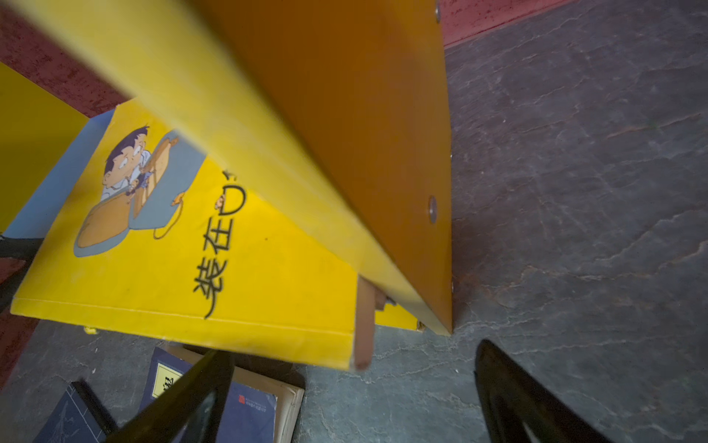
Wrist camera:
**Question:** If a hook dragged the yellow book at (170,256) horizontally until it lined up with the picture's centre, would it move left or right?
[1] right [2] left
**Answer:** 1

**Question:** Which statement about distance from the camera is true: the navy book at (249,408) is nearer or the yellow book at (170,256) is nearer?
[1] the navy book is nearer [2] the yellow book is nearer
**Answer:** 2

